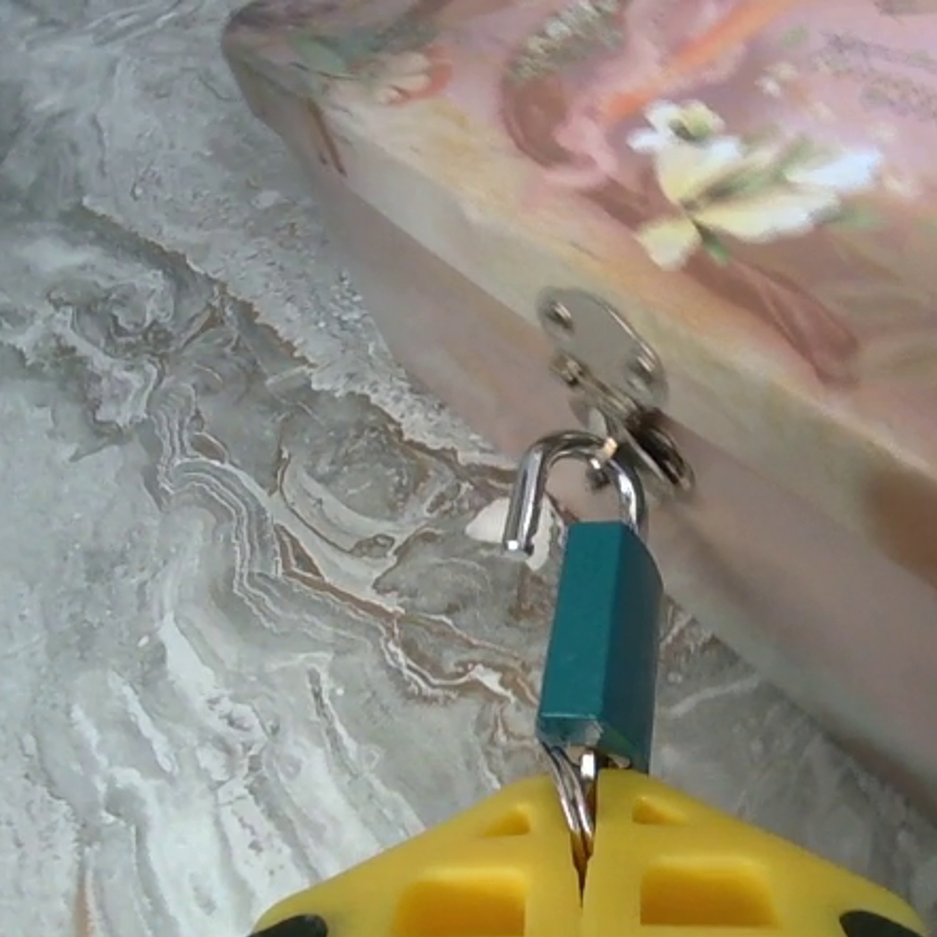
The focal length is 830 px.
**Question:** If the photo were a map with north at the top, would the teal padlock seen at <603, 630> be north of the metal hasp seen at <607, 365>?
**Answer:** No.

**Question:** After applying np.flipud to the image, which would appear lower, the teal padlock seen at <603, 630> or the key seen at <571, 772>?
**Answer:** The teal padlock.

